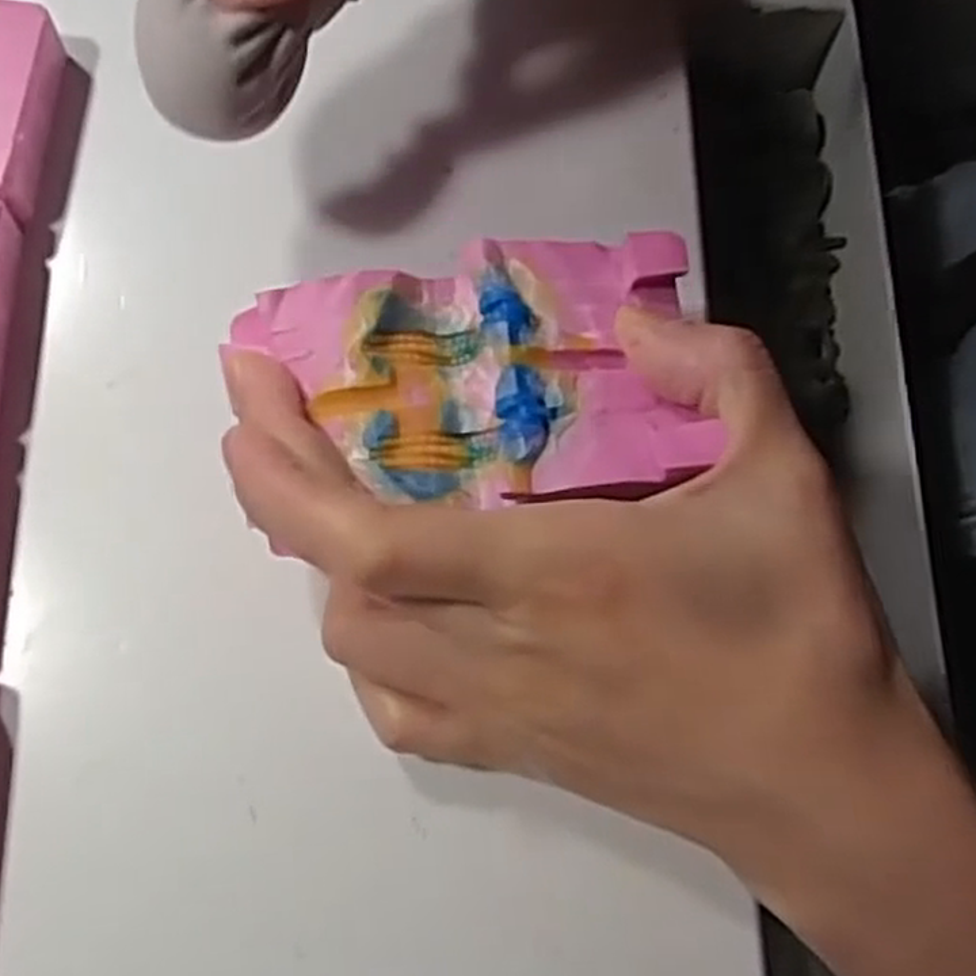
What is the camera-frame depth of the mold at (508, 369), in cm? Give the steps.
Edges: (228, 339), (681, 311)
True span across the view ≈ 9.8 cm
Apparent span = √((681 − 228)² + (339 − 311)²) = 454 px
Focal length ≈ 1020 px
Depth = focal length × true span ÷ apparent span = 1020 × 9.8 ÷ 454 = 22.0 cm
